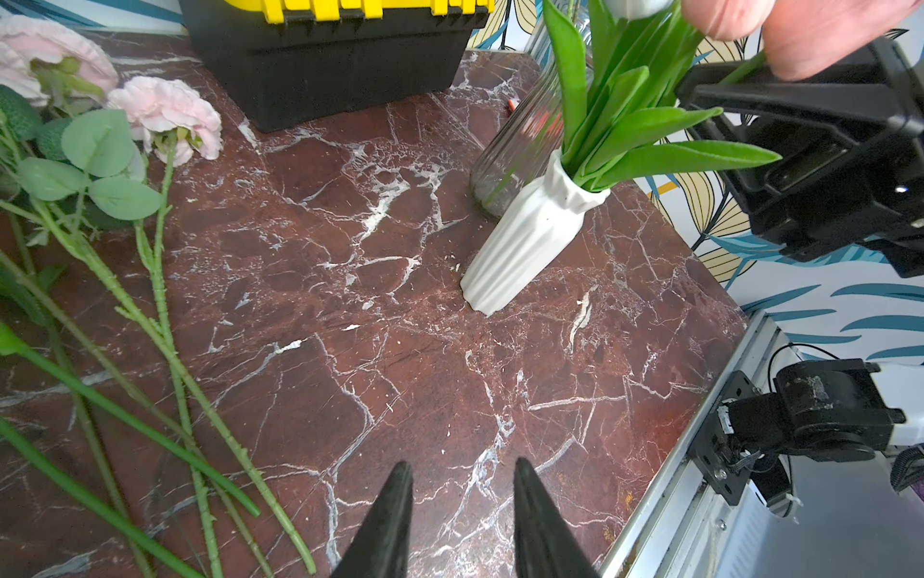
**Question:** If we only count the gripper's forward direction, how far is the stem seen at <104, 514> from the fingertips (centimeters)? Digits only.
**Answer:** 5.4

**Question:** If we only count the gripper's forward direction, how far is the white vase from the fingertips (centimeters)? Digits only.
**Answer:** 19.1

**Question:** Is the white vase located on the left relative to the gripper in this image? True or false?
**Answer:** false

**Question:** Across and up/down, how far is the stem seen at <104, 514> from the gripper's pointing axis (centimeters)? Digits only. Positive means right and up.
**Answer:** (-21.6, -11.5)

